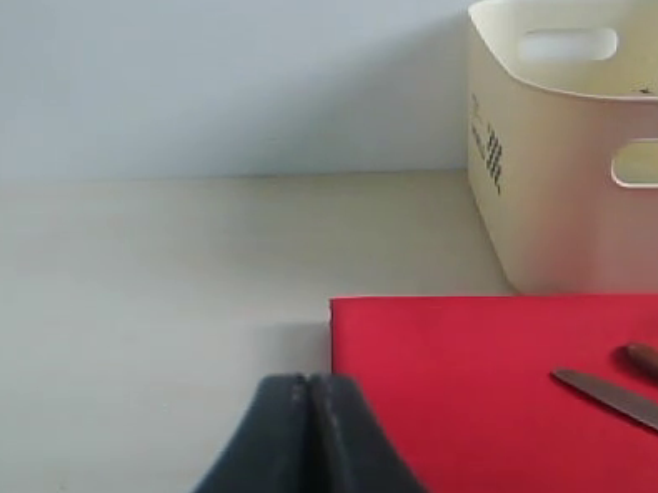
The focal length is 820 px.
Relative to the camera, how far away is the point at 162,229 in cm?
60.1

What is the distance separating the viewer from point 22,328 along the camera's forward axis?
49.2cm

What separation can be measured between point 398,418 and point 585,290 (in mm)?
152

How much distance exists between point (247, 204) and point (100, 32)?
171 millimetres

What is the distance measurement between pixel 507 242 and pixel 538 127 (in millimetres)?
93

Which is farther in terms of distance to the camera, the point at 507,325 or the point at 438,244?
the point at 438,244

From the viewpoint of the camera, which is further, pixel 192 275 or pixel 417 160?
pixel 417 160

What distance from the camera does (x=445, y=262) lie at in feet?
1.792

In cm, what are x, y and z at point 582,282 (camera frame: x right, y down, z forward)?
(14.1, 2.0, 46.5)

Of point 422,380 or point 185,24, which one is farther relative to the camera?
point 185,24

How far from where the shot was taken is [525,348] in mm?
419

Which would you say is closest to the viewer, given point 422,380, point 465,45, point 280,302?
point 422,380

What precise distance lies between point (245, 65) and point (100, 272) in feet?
0.651

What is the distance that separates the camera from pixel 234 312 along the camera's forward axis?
0.502 m

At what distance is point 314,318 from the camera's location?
49.3cm

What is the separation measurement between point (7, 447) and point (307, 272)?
21.4 cm

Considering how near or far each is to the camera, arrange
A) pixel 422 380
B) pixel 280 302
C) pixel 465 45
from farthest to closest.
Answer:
pixel 465 45 → pixel 280 302 → pixel 422 380

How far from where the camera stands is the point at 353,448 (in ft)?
0.309

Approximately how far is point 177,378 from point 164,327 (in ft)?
0.169

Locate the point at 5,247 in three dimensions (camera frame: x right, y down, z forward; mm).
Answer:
(-231, 0, 582)

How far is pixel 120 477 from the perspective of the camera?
38.5 cm

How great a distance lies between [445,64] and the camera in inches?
24.92

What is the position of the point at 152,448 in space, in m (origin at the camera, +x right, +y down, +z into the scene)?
(-0.086, 0.098, 0.401)
